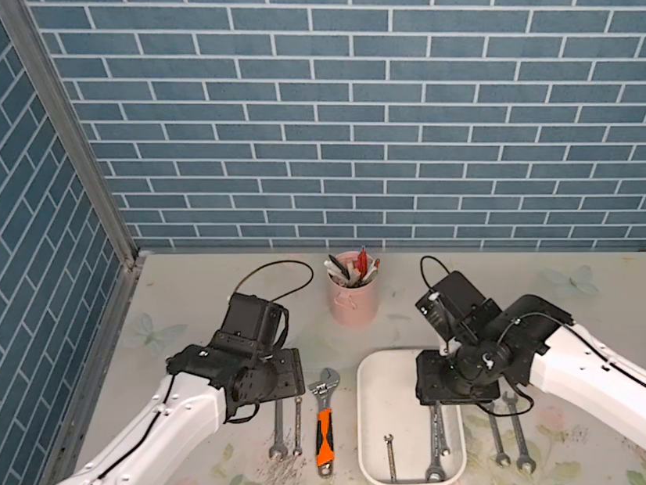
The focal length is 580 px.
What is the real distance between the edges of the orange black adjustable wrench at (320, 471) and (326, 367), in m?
0.186
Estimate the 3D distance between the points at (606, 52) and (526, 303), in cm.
57.2
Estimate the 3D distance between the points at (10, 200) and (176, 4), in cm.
39.1
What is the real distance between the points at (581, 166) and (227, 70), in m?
0.668
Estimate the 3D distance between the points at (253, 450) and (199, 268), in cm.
45.2
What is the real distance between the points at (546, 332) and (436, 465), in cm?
44.5
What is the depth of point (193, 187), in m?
1.139
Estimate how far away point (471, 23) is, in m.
0.893
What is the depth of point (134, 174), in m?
1.108
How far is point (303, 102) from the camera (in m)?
1.002
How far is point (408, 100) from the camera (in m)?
0.994
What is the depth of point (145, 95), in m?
0.988
